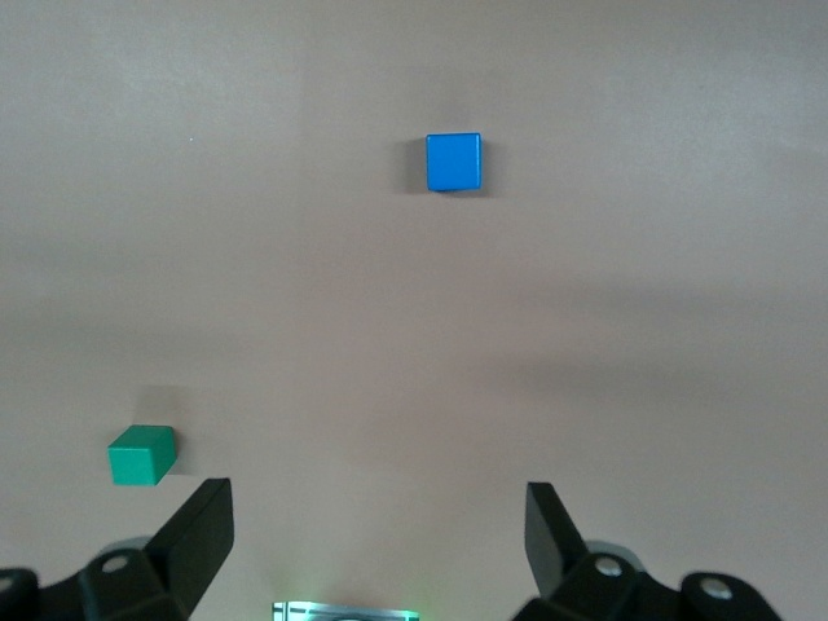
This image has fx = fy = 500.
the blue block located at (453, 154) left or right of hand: right
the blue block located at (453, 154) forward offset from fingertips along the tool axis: 31 cm
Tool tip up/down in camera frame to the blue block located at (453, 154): up
